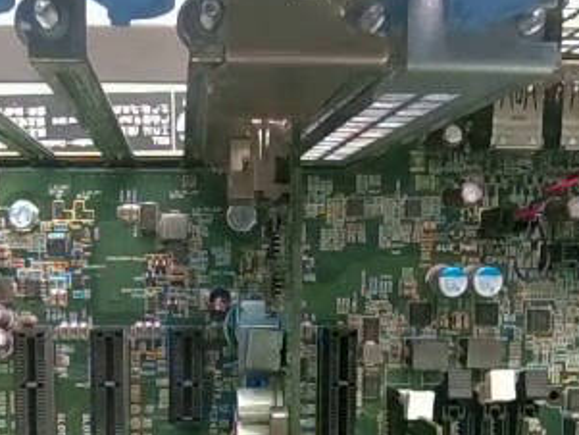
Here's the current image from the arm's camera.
Quick one: the spot at pixel (529, 47) nearer the lens than the spot at pixel (93, 355)? Yes or no? -> Yes.
How distant is the spot at pixel (549, 10) from the spot at pixel (93, 355)? Roughly is fine. Use a full sentence. -> The distance of the spot at pixel (93, 355) from the spot at pixel (549, 10) is about 142 mm.
Tell me the distance from the camera to the spot at pixel (220, 183). Roughly is fine. Use a full sentence. -> Looking through the camera, the spot at pixel (220, 183) is about 206 mm away.
